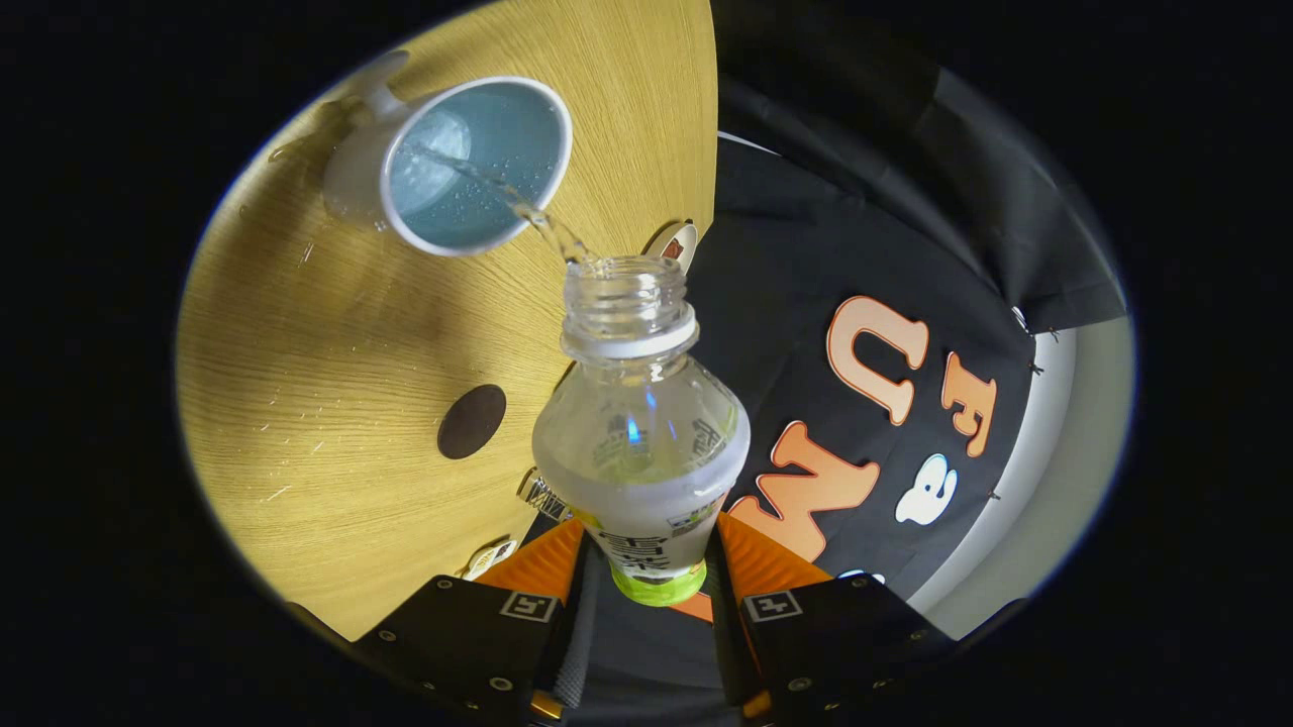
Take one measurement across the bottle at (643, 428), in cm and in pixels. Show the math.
Actual span ≈ 5.5 cm
Edge pixels: (544, 408), (747, 450)
Span in the image = sqrt((747 - 544)^2 + (450 - 408)^2) = 207 px
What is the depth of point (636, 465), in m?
0.073
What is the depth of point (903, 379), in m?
0.663
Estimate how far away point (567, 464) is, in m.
0.077
